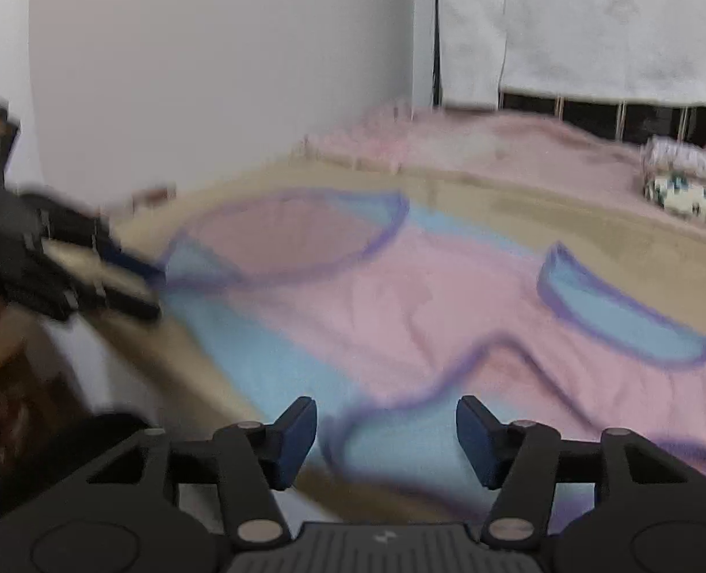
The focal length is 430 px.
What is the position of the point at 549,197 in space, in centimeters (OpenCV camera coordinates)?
(26.0, -12.1, 52.3)

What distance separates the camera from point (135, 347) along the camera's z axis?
268 mm

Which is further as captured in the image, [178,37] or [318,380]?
[178,37]

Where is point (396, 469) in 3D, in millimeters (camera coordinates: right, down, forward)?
(18, 81, 177)

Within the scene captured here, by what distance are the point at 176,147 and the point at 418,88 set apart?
68.1cm

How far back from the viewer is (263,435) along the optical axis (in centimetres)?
9.5

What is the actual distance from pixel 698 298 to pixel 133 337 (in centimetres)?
46.4

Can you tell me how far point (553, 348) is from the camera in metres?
0.249

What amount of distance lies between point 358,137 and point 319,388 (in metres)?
0.656

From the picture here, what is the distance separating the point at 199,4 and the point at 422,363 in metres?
0.597

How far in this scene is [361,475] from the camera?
0.575 ft

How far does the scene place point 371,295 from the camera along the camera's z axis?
0.308m

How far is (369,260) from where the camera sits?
0.362 m

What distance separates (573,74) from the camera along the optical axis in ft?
2.149

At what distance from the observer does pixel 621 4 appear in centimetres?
53.6

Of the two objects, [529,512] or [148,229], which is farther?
[148,229]

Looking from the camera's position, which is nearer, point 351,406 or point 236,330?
point 351,406

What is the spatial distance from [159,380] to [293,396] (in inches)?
3.85

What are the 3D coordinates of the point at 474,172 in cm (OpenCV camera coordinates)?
(17.3, -16.6, 58.7)

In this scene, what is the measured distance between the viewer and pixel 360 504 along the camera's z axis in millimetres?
170

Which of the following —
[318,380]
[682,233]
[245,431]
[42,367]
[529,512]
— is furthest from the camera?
[42,367]

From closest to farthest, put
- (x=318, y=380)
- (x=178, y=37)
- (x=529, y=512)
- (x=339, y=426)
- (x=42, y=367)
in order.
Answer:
(x=529, y=512) → (x=339, y=426) → (x=318, y=380) → (x=178, y=37) → (x=42, y=367)

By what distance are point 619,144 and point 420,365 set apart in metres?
0.711
